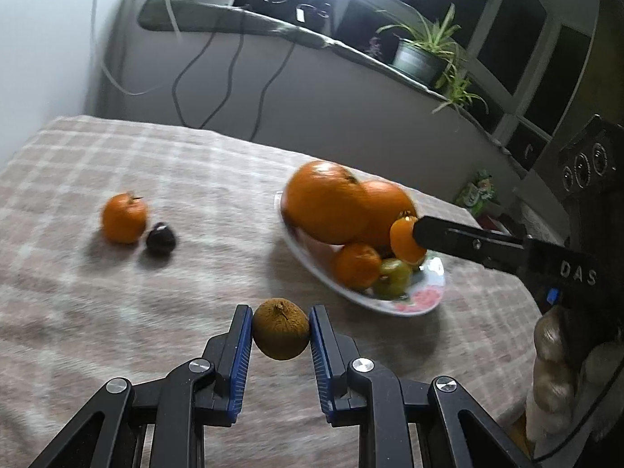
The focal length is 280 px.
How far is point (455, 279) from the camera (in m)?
0.299
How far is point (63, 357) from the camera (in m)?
0.107
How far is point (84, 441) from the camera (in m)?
0.043
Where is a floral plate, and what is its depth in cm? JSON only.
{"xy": [416, 297], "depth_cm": 21.2}
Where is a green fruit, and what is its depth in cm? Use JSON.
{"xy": [394, 277], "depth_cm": 21.0}
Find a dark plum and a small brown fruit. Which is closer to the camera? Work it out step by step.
Dark plum: pixel (160, 238), depth ≈ 18.2 cm
Small brown fruit: pixel (280, 328), depth ≈ 10.7 cm
Depths: 10.7 < 18.2
Closer: small brown fruit
